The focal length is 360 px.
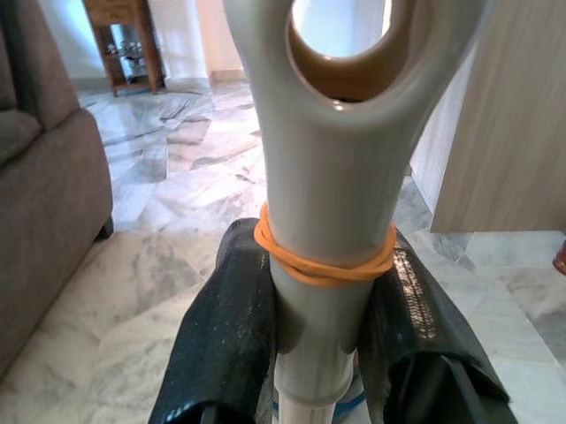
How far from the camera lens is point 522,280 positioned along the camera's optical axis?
107.5 cm

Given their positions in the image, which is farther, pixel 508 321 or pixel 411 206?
pixel 411 206

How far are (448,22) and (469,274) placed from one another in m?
1.190

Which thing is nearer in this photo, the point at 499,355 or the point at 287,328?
the point at 287,328

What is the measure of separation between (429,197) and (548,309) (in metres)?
0.489

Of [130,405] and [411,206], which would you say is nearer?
[130,405]

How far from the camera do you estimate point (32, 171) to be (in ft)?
2.920

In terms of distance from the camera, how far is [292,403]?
0.325 ft

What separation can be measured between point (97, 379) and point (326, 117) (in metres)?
1.050

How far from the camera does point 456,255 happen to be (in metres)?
1.171

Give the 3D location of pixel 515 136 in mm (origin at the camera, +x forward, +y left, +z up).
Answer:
(1031, -654, 210)

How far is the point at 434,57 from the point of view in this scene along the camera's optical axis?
2.67 inches

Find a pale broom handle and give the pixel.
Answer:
[325,177]

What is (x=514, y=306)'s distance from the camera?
0.999 metres

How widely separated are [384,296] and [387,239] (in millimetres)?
12

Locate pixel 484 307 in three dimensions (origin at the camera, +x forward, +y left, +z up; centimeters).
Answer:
(100.1, -55.0, -27.1)

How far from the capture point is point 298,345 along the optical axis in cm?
7.8

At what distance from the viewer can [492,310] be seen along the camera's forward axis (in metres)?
0.994
